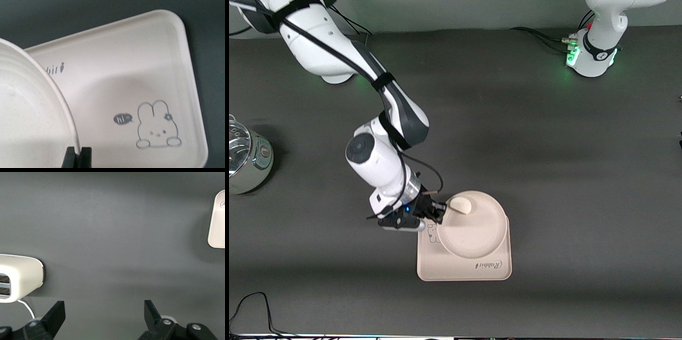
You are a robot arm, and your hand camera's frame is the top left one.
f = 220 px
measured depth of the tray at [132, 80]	31.3 cm.
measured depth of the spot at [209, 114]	28.4 cm.
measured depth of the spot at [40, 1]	37.3 cm.
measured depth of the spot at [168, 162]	29.0 cm.
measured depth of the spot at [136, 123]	30.7 cm.
